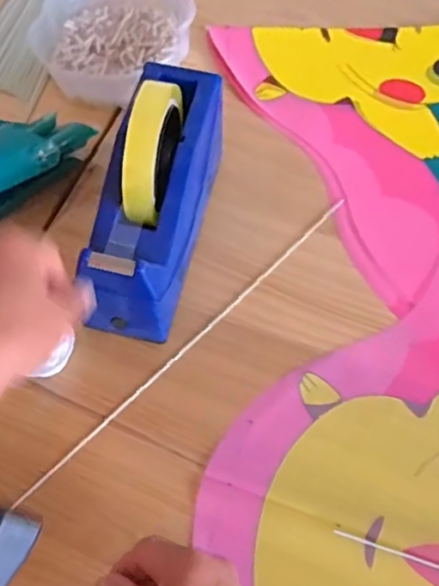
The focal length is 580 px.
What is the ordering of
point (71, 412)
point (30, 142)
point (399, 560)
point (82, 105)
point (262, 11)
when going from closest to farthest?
point (399, 560), point (71, 412), point (30, 142), point (82, 105), point (262, 11)

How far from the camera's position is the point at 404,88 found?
0.61 m

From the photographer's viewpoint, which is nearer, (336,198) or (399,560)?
(399,560)

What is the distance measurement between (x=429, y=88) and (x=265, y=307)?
308 mm

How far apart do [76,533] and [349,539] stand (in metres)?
0.19

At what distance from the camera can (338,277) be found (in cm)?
49.7

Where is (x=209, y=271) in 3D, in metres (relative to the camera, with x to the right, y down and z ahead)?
(-0.009, -0.018, 0.495)

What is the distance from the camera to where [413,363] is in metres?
0.46

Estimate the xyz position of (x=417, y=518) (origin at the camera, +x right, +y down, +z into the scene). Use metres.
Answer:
(0.139, 0.158, 0.404)

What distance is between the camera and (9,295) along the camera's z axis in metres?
0.28

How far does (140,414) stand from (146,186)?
166 mm

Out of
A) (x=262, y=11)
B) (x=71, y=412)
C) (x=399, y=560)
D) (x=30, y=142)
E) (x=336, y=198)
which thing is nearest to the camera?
(x=399, y=560)

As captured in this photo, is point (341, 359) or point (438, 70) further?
point (438, 70)

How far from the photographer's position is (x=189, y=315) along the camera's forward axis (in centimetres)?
47.1

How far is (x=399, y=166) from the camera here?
560mm

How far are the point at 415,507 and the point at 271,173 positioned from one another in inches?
12.20

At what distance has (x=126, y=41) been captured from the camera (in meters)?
0.62

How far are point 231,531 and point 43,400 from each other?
0.558ft

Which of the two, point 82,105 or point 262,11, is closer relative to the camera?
point 82,105

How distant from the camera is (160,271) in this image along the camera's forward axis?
41.3 centimetres

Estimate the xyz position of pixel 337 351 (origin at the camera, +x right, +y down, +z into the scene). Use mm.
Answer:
(93, 47, 463)

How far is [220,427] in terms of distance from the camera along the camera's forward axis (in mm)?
429

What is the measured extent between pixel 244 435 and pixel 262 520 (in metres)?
0.06
